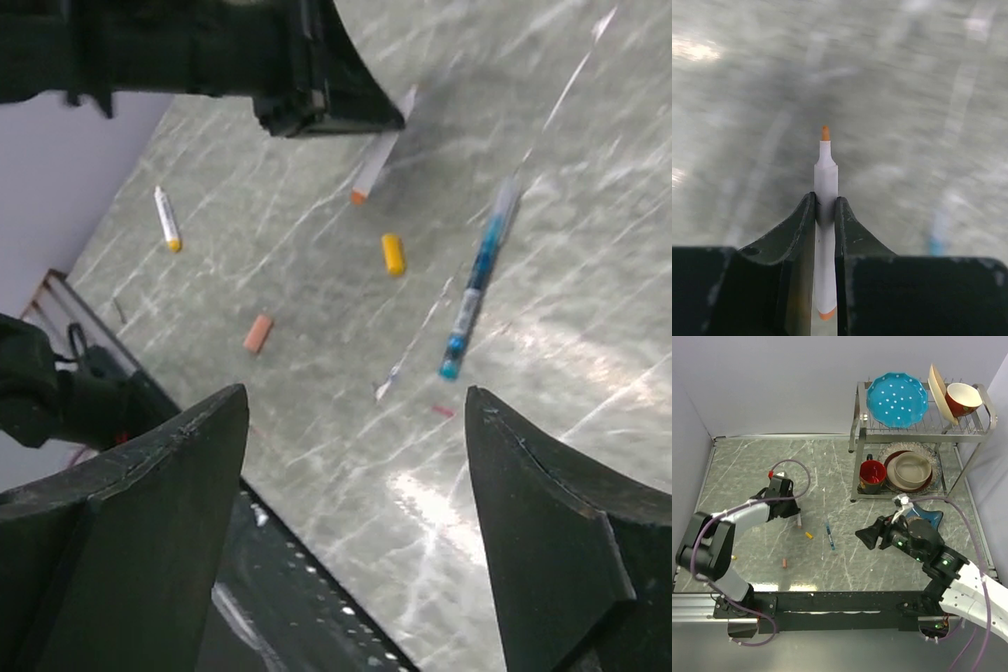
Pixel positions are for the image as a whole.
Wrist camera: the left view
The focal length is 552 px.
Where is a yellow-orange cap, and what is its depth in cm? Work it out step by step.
Pixel: (394, 256)
Opposite edges: (390, 234), (397, 276)
Size in the image = √((397 - 390)² + (276 - 234)²) = 43 px
Actual size ≈ 3.2 cm
Distance = focal length × actual size / size in the image = 552 × 3.2 / 43 = 41.1 cm
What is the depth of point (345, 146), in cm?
48.5
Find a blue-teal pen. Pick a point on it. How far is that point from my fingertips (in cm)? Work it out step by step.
Where the fingertips would meet: pixel (353, 401), depth ≈ 14.9 cm
Blue-teal pen: pixel (478, 280), depth ≈ 36.1 cm
Ahead = object depth - fingertip depth = 36.1 - 14.9 = 21.2 cm
Right of the fingertips ≈ 7.4 cm
Down from the fingertips ≈ -5.3 cm
Total distance = √(ahead² + right² + down²) = √(21.2² + 7.4² + (-5.3)²) = 23.1 cm
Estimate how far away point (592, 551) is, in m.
0.061
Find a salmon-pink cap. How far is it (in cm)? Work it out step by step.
Pixel: (258, 334)
Opposite edges: (248, 353), (267, 316)
Size in the image = √((267 - 248)² + (353 - 316)²) = 42 px
Actual size ≈ 3.4 cm
Distance = focal length × actual size / size in the image = 552 × 3.4 / 42 = 44.7 cm
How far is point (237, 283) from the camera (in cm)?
50.5
